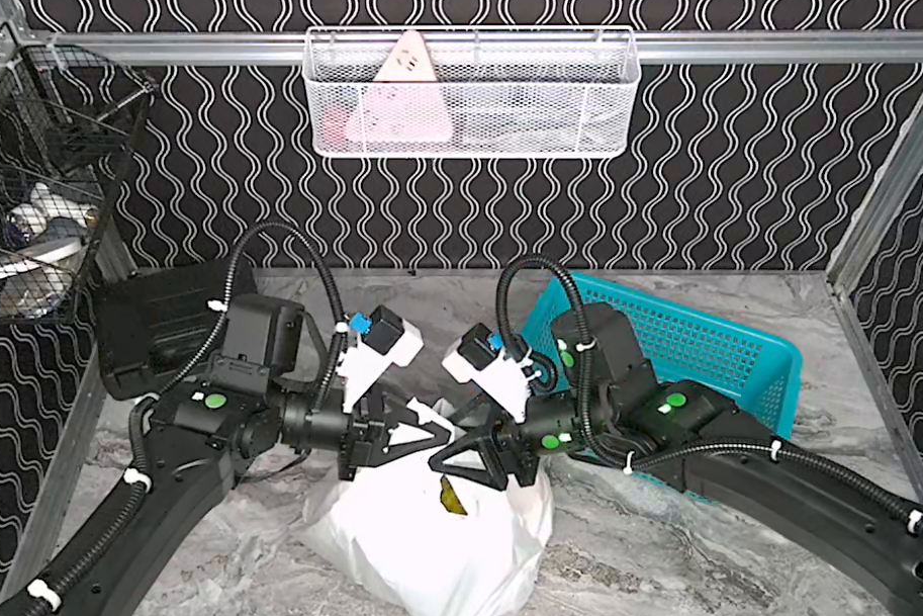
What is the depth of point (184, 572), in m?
0.917
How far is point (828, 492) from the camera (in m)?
0.515
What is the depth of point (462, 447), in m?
0.700
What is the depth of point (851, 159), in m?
1.103
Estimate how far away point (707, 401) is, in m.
0.612
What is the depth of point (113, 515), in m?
0.495
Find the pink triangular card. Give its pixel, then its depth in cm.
(404, 101), 90.5 cm
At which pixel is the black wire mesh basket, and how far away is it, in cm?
(9, 214), 85.8 cm
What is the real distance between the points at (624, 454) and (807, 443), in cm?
54.3
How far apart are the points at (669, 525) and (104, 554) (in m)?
0.707
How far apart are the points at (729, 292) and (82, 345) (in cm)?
101.7
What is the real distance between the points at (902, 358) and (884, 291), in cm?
11.4
